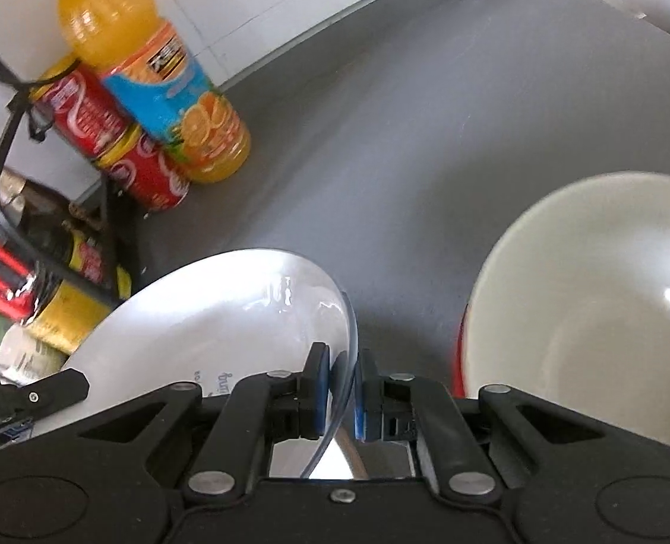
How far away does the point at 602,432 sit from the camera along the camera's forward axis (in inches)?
2.59

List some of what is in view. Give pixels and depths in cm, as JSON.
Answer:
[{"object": "plate", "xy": [224, 325], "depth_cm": 20.3}]

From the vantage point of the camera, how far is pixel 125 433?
7.6cm

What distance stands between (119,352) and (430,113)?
0.317 metres

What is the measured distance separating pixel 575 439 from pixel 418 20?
505mm

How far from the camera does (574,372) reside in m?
0.197

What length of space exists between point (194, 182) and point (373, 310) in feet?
0.869

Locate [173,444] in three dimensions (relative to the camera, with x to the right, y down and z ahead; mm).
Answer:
(-29, 31, 72)

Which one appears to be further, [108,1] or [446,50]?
[446,50]

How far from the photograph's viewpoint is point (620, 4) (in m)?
0.569

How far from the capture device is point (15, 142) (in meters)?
0.361

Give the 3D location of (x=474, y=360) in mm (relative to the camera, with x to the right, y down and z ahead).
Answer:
(53, 34, 161)

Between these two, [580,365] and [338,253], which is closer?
[580,365]

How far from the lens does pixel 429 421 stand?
0.078m

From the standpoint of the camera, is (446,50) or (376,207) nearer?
(376,207)

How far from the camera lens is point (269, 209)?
1.287ft

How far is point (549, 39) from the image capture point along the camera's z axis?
364 millimetres

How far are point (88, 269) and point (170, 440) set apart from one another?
31.3cm
